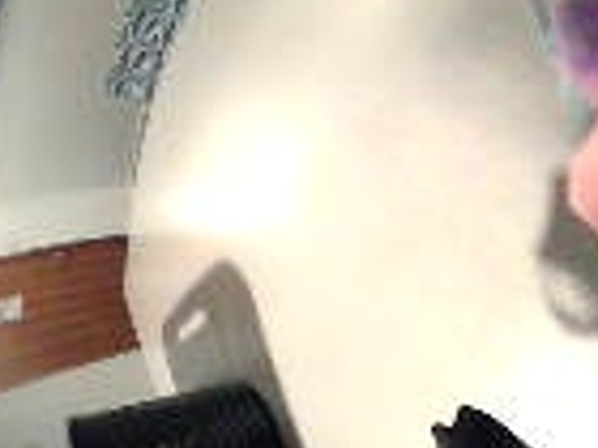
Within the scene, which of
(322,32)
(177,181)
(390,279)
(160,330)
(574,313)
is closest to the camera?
(574,313)

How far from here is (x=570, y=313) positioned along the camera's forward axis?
71 millimetres

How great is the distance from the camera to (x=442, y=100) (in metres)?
0.113

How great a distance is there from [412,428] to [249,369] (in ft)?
0.499

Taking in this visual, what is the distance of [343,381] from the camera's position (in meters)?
0.155

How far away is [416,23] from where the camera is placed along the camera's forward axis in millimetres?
124

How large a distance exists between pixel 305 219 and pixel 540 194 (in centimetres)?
11.8

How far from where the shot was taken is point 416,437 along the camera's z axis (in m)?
0.116

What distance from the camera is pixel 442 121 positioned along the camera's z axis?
11.3 centimetres

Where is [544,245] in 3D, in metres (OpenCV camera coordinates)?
(0.074, 0.003, 0.080)

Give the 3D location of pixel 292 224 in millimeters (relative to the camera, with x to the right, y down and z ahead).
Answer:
(-4, 0, 186)

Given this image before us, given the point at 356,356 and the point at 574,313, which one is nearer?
the point at 574,313

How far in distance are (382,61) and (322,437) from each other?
0.682 ft

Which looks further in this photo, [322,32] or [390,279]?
[322,32]

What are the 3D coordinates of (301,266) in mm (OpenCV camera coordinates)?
(1, 23, 181)

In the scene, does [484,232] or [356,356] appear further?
[356,356]

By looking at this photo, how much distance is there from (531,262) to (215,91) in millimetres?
273

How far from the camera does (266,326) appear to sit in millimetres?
213

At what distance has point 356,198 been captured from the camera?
147 mm

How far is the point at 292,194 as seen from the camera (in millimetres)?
186

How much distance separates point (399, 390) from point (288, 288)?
3.55 inches

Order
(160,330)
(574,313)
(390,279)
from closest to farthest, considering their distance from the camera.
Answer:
(574,313), (390,279), (160,330)

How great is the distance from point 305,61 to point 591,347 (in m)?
0.192
